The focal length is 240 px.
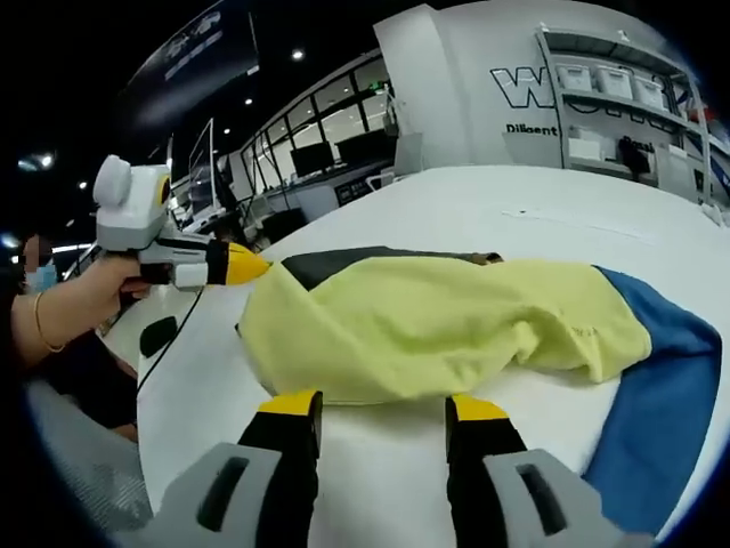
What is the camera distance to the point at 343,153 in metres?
3.273

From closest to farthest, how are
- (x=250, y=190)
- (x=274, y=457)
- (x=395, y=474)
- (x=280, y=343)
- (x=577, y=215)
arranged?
1. (x=274, y=457)
2. (x=395, y=474)
3. (x=280, y=343)
4. (x=577, y=215)
5. (x=250, y=190)

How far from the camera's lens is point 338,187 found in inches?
77.45

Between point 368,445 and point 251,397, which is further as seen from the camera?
point 251,397

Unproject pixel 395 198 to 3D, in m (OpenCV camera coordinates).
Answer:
(0.043, -0.223, 0.585)

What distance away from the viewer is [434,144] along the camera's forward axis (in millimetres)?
2150

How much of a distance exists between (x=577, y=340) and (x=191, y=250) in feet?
0.957

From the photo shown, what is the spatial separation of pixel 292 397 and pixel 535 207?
442 mm

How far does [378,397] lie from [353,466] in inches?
1.73

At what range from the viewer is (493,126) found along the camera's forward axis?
1831 mm

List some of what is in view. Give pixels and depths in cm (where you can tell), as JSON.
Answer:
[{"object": "black template", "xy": [331, 263]}, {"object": "yellow garment", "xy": [434, 325], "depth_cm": 14.9}, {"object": "blue fabric", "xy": [650, 400]}]

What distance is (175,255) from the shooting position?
14.2 centimetres

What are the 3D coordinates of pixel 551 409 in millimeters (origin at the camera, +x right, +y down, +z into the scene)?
(98, 70, 97)

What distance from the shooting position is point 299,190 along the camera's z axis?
214.8 centimetres

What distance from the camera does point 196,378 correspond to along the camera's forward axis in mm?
189

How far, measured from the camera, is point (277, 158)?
14.850 ft

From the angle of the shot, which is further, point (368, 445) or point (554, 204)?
point (554, 204)

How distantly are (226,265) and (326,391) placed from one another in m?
0.139
